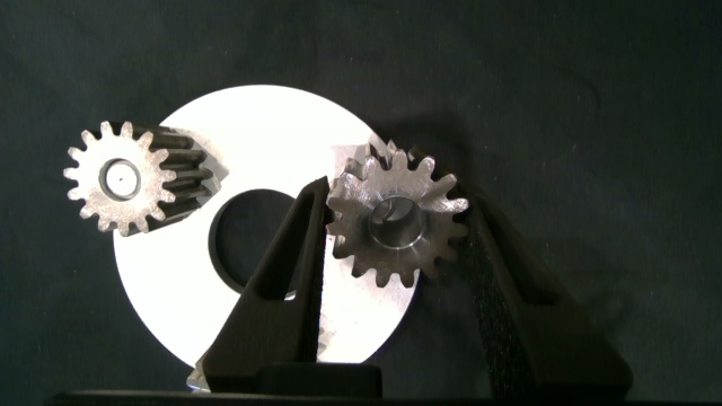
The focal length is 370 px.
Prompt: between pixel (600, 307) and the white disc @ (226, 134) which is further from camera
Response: pixel (600, 307)

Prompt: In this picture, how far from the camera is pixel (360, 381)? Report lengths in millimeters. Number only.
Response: 59

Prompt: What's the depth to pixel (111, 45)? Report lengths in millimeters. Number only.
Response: 154

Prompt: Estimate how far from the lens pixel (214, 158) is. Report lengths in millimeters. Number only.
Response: 148

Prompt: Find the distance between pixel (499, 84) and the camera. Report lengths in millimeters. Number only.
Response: 149

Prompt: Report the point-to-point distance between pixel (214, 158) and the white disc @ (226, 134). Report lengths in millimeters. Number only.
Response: 11

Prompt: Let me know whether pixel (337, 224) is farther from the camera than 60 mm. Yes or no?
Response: Yes

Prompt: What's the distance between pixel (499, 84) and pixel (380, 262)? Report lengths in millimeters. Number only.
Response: 92

